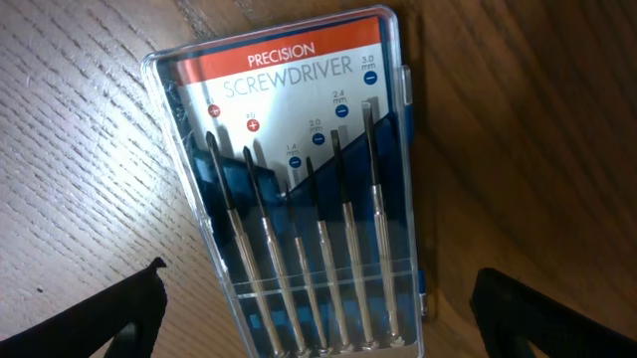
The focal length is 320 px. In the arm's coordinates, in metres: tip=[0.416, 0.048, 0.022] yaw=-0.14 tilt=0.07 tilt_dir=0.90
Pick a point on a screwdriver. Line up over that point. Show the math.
Screwdriver: at (246, 254)
Going straight down, the gripper lands at: (312, 236)
Offset right in the picture: about -0.025 m
Offset up in the picture: about -0.007 m
Picture right, in the arm's axes = (cos(yaw), sin(yaw)) = (cos(-0.14), sin(-0.14)) = (0.990, -0.140)
Picture up, in the arm's axes = (-sin(yaw), cos(yaw)) = (0.140, 0.990)
Move = offset right * picture right + offset up * picture up = -0.025 * (0.990, -0.140) + (-0.007) * (0.140, 0.990) = (-0.026, -0.003) m
Target = tip + move = (0.416, 0.048) + (-0.026, -0.003) = (0.390, 0.045) m
Distance to move = sqrt((-0.026)^2 + (-0.003)^2) = 0.026 m
Lined up before moving (within 0.02 m)? 0.026 >= 0.02, so no
